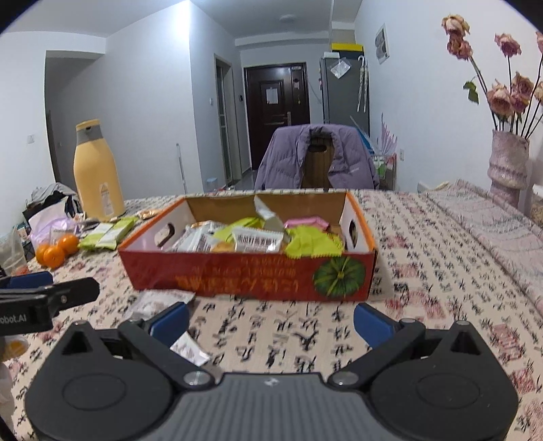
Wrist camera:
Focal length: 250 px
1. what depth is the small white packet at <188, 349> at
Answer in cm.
Estimated at 21.5 centimetres.
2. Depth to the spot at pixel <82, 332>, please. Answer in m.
It's roughly 0.066 metres from the lens.
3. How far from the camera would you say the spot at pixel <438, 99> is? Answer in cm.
The spot at pixel <438, 99> sits about 96.5 centimetres away.
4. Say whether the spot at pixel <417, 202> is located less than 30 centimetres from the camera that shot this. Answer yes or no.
No
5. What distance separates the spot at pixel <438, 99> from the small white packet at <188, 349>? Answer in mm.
roughly 1509 millimetres
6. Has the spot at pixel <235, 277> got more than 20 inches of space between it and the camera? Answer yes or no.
No
